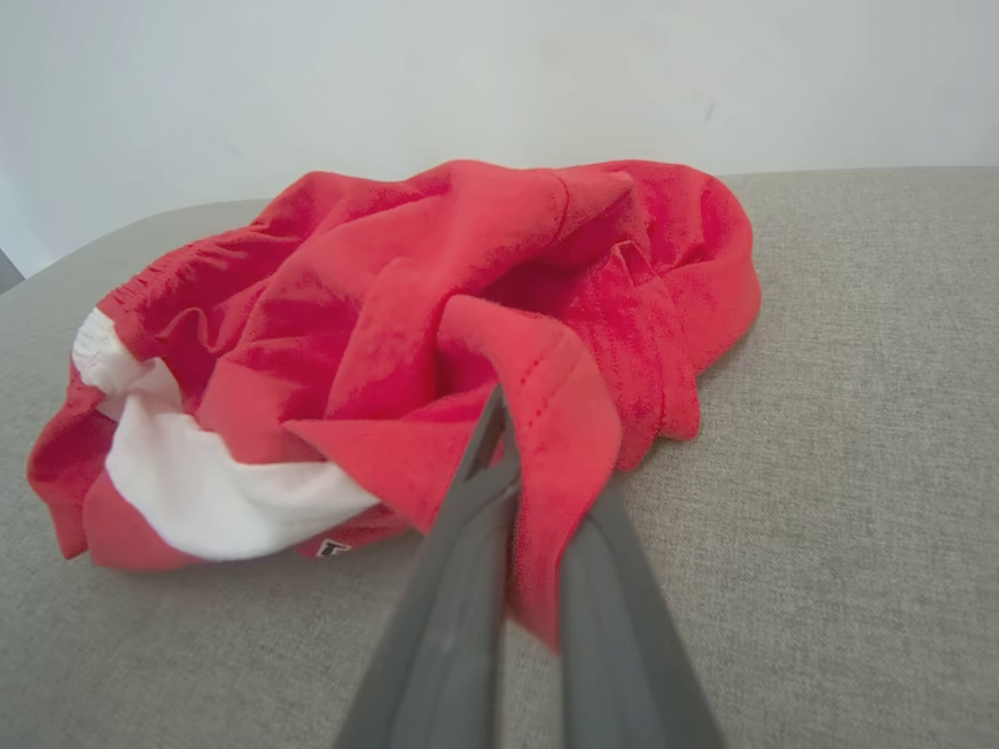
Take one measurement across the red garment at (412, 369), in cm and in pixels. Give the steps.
Physical span ≈ 21.1 cm
Edge pixels: (90, 312), (698, 421)
Apparent span = √((698 − 90)² + (421 − 312)²) = 618 px
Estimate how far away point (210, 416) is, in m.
0.158
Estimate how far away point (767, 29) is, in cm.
44.1
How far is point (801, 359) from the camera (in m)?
0.199
